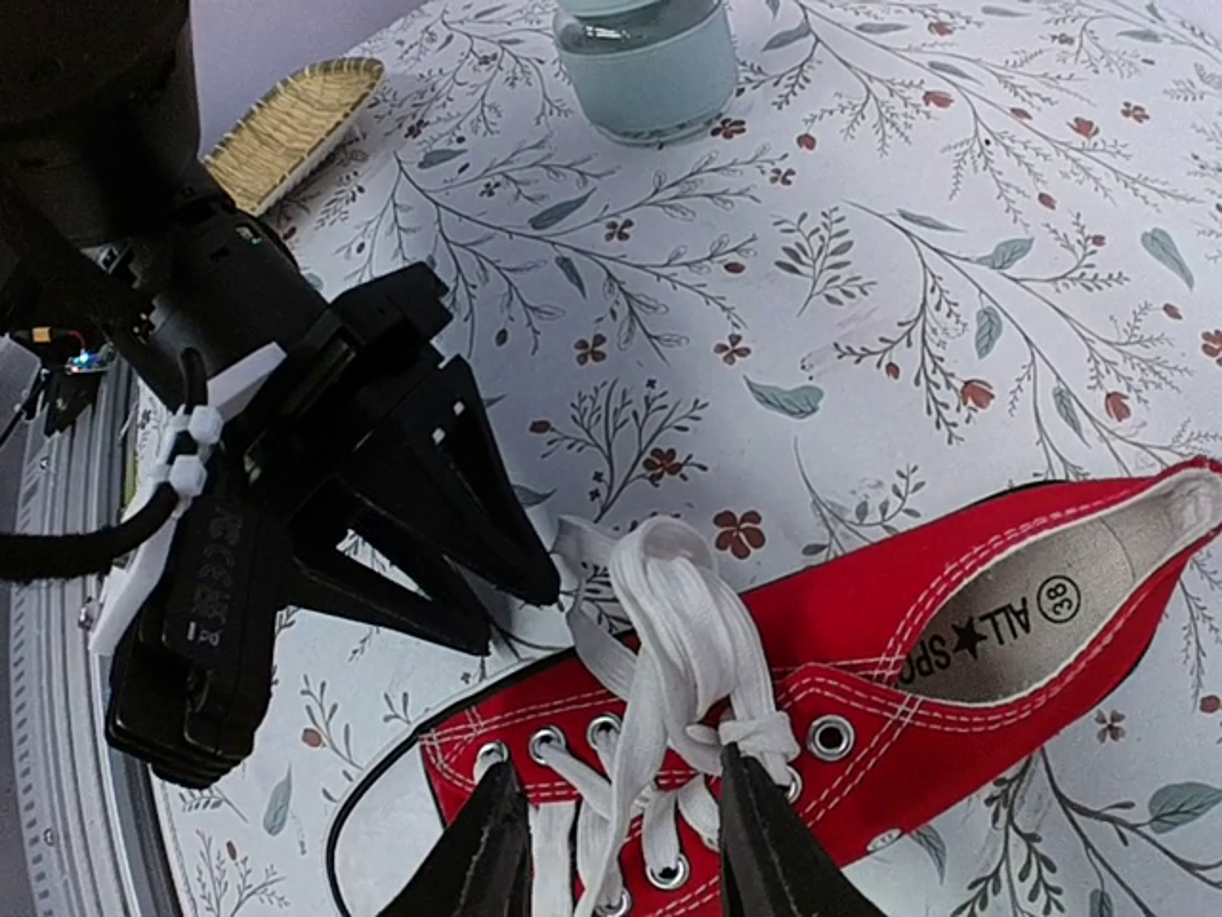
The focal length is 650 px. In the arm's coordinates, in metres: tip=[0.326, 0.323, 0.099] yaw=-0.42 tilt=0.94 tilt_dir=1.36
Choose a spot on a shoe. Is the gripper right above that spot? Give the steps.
Shoe: at (888, 677)
Where the gripper would land: (660, 781)
Gap right in the picture ≈ 0.047 m
Gap up in the picture ≈ 0.017 m
Picture right, in the arm's axes = (cos(yaw), sin(yaw)) = (cos(-0.42), sin(-0.42)) = (0.913, -0.408)
Picture up, in the arm's axes = (-sin(yaw), cos(yaw)) = (0.408, 0.913)
Move = gap right × picture right + gap up × picture up = 0.047 × (0.913, -0.408) + 0.017 × (0.408, 0.913) = (0.050, -0.004) m
Goal = tip + move = (0.326, 0.323) + (0.050, -0.004) = (0.376, 0.319) m
Length of the move = √(0.050² + (-0.004)²) = 0.050 m
Lined up (within 0.02 m)? 0.050 ≥ 0.02, so no
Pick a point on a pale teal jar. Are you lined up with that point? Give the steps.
Pale teal jar: at (652, 67)
Where the gripper would land: (660, 781)
Gap right in the picture ≈ 0.009 m
Gap up in the picture ≈ 0.261 m
Picture right, in the arm's axes = (cos(yaw), sin(yaw)) = (cos(-0.42), sin(-0.42)) = (0.913, -0.408)
Picture up, in the arm's axes = (-sin(yaw), cos(yaw)) = (0.408, 0.913)
Move = gap right × picture right + gap up × picture up = 0.009 × (0.913, -0.408) + 0.261 × (0.408, 0.913) = (0.115, 0.235) m
Goal = tip + move = (0.326, 0.323) + (0.115, 0.235) = (0.441, 0.558) m
Length of the move = √(0.115² + 0.235²) = 0.262 m
Lined up (within 0.02 m)? 0.262 ≥ 0.02, so no
